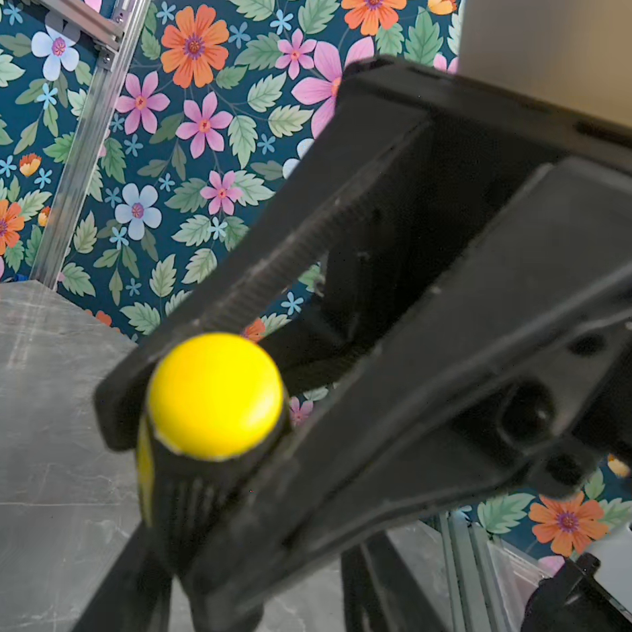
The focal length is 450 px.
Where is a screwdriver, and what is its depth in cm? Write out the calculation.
Position in the image: (213, 423)
Edges: (141, 508), (259, 347)
Size in the image = sqrt((259 - 141)^2 + (508 - 347)^2) = 200 px
Actual size: about 3.1 cm
Depth = focal length * actual size / size in the image = 450 * 3.1 / 200 = 7.0 cm
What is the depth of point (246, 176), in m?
0.682
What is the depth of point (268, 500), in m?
0.065
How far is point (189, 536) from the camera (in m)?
0.071
